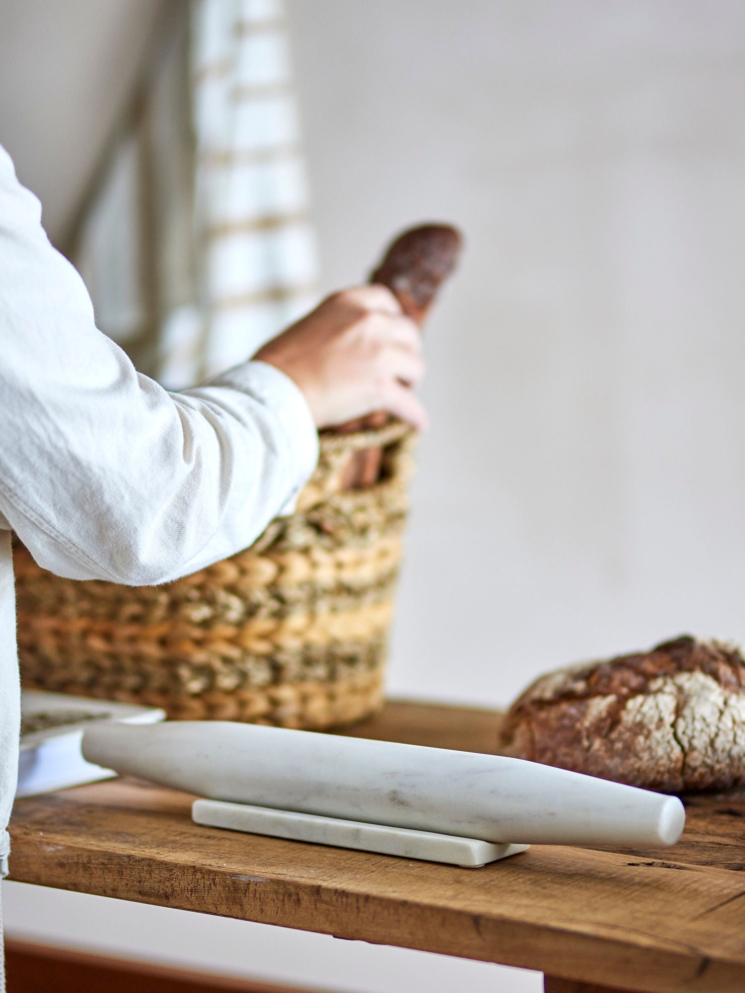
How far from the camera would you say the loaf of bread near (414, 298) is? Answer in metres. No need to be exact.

Approximately 1.11 m.

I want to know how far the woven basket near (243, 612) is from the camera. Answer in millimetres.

Roughly 1044 mm from the viewpoint.

